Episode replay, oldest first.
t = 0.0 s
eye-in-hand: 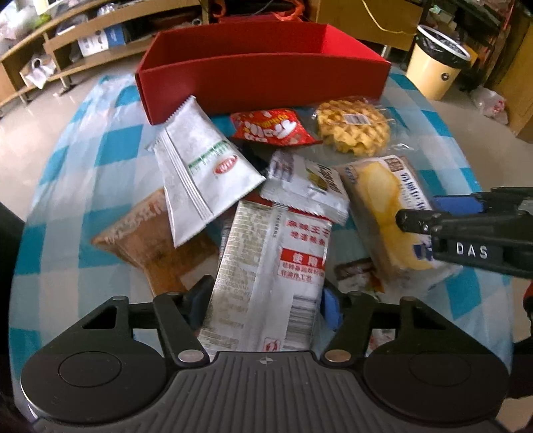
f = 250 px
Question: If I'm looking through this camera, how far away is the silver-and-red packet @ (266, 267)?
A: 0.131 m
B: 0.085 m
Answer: A

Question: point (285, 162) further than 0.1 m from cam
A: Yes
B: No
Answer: A

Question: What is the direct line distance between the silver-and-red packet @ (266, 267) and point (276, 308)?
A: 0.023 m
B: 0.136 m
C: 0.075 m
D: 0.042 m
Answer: A

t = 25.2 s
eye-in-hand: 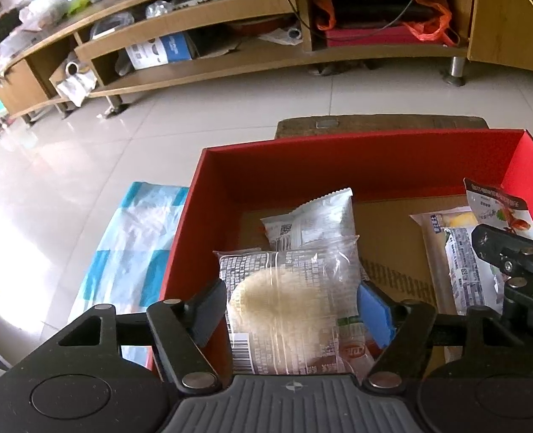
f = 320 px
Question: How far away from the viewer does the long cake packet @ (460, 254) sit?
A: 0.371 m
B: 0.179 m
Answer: B

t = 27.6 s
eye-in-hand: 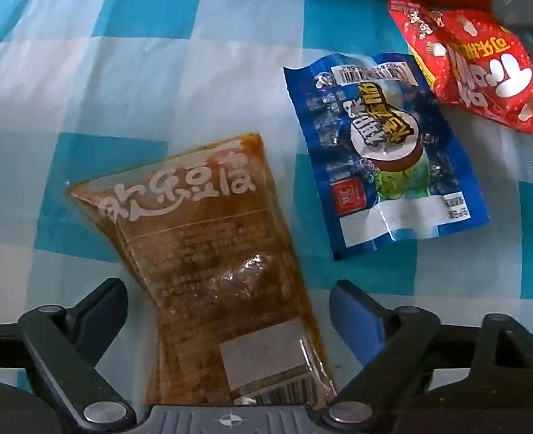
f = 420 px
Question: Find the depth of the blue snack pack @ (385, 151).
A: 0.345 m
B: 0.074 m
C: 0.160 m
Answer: C

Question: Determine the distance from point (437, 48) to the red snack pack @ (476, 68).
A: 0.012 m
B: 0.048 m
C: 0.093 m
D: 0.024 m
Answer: D

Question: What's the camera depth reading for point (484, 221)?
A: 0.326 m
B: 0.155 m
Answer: B

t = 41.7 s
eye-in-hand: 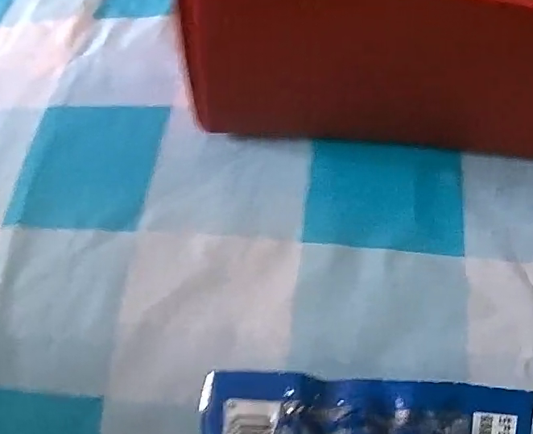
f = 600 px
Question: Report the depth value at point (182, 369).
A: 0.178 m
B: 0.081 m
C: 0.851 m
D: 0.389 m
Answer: A

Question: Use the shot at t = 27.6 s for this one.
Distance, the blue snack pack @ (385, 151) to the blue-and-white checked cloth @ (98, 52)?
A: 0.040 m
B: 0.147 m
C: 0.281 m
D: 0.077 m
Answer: B

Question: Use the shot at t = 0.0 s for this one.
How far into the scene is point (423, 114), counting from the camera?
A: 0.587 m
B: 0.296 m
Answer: B

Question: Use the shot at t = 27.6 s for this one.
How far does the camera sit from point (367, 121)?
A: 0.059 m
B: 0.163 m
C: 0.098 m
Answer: B

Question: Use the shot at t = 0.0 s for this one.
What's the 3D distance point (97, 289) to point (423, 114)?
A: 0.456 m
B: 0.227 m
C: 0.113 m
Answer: A

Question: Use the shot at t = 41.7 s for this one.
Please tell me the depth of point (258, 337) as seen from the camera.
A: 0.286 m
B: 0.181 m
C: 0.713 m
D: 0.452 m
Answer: B

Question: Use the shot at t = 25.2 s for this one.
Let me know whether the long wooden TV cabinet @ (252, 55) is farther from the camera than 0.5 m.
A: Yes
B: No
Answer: A

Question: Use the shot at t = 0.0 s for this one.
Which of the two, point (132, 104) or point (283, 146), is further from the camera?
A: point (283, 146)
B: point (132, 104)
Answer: B

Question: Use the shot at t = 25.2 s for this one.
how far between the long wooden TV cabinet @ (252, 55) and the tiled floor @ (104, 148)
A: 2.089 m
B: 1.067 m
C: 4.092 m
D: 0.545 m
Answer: D

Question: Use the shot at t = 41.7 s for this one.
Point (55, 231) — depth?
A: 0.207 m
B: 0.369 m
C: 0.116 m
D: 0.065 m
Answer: A

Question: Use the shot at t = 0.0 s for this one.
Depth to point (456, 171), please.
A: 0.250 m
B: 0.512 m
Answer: A

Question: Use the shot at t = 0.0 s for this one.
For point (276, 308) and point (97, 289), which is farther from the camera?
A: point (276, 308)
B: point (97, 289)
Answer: B

